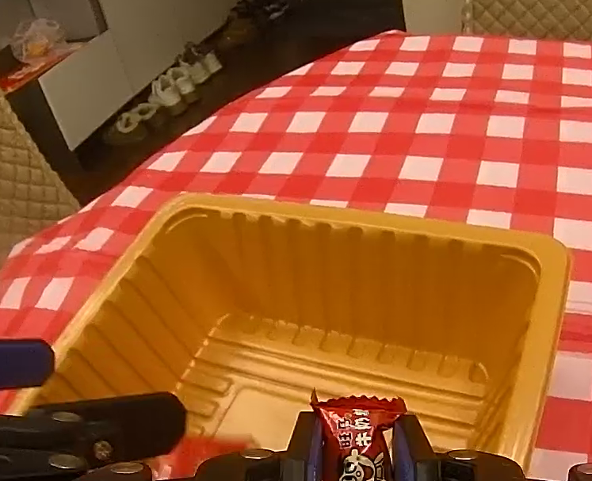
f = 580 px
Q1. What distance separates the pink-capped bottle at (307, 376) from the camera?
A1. pink-capped bottle not visible

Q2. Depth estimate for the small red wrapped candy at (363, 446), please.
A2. 4.9 inches

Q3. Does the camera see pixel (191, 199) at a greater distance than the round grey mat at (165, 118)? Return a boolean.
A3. not in view

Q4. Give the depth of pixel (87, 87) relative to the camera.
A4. 83.5 inches

